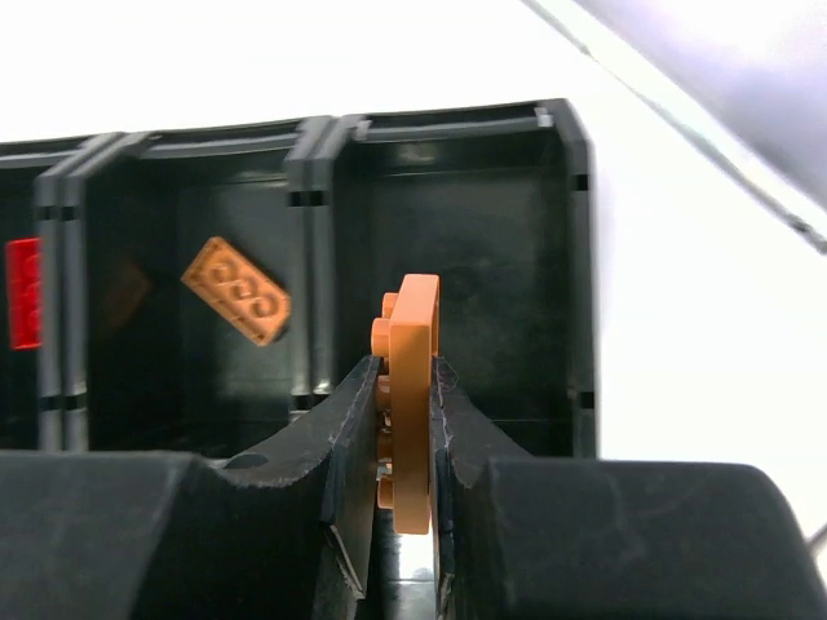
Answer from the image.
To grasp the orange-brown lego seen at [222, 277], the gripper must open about 3.3 centimetres.
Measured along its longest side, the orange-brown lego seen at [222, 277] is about 6.5 centimetres.
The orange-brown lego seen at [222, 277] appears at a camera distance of 29.4 centimetres.
